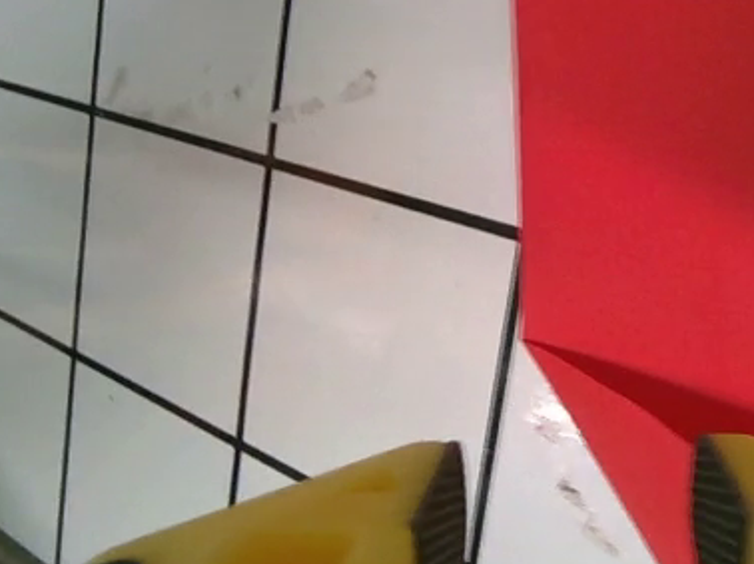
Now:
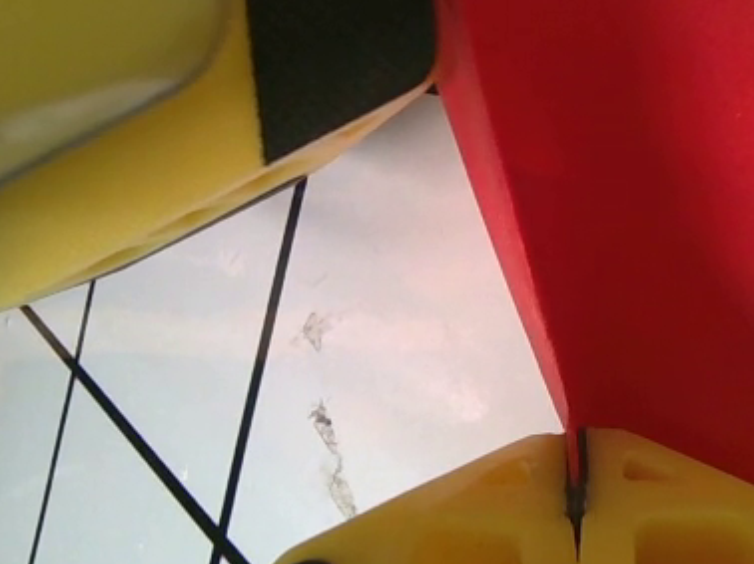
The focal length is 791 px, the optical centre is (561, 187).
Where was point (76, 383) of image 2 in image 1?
[243, 456]
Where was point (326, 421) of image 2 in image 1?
[570, 490]
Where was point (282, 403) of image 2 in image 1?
[521, 477]
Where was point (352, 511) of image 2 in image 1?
[607, 546]
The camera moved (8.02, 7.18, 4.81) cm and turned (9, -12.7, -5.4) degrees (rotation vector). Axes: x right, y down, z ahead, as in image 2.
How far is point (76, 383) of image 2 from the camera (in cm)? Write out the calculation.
Same point in image 1: (243, 456)
Lens distortion: small
With the camera's turn undone = (243, 456) rotated by (-9, 12.7, 5.4) degrees = (390, 556)
Disparity in x = 390 - 76 = 314 px
Pixels from centre = 390 - 561 = -171 px
Depth = (focal length * move right - pixels from centre * move ahead) / disparity = (791 * 8.02 - (-171) * 4.81) / 314 = (6343.82 - (-822.51)) / 314 = 7166.33 / 314 = 22.8 cm
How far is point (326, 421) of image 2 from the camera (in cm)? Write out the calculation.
Same point in image 1: (570, 490)
Lens distortion: small
With the camera's turn undone = (570, 490) rotated by (-9, 12.7, 5.4) degrees = (718, 661)
Disparity in x = 718 - 326 = 392 px
Pixels from centre = 718 - 561 = 157 px
Depth = (focal length * move right - pixels from centre * move ahead) / disparity = (791 * 8.02 - 157 * 4.81) / 392 = (6343.82 - 755.17) / 392 = 5588.65 / 392 = 14.3 cm
